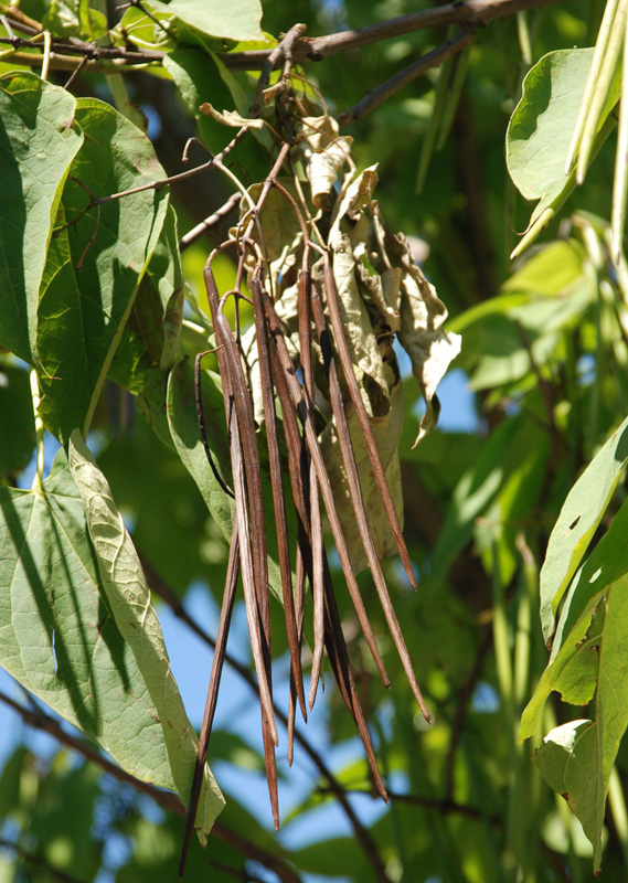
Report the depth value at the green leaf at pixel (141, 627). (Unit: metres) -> around 0.731 metres
